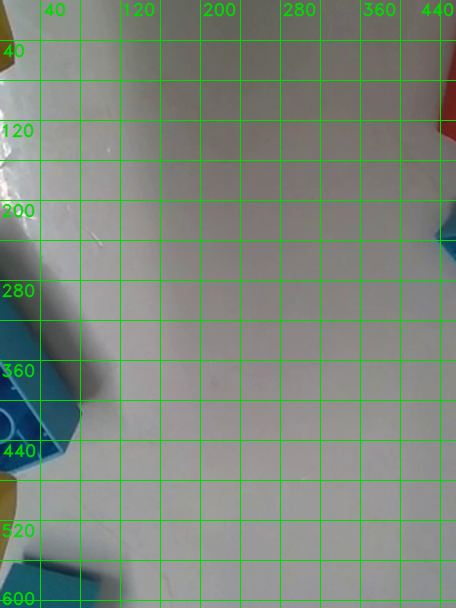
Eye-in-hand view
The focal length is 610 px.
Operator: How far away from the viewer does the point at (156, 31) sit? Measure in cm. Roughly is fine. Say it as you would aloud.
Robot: fourteen centimetres
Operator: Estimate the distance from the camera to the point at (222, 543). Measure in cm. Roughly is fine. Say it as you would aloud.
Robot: twenty-one centimetres
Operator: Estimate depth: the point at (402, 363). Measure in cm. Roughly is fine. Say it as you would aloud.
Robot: eighteen centimetres
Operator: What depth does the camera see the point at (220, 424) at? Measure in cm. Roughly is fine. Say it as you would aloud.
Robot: nineteen centimetres
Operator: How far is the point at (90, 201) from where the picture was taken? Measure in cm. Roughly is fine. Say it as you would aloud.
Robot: sixteen centimetres
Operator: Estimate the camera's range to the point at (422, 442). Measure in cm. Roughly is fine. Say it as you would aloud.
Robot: nineteen centimetres
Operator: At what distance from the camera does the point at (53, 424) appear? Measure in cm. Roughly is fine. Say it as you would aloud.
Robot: seventeen centimetres
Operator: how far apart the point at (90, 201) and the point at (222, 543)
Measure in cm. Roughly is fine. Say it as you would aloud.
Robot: twelve centimetres
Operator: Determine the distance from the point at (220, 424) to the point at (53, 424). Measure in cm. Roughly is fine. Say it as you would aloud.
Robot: five centimetres
